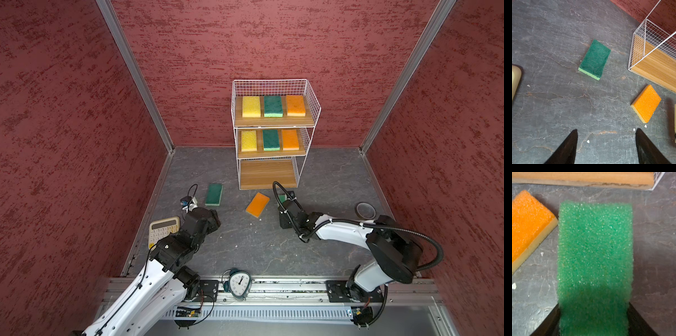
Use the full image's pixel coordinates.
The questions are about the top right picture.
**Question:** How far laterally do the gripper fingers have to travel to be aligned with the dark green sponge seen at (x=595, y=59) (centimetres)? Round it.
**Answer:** Left: 3 centimetres.

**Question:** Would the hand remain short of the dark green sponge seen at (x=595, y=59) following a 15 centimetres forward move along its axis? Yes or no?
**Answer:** Yes.

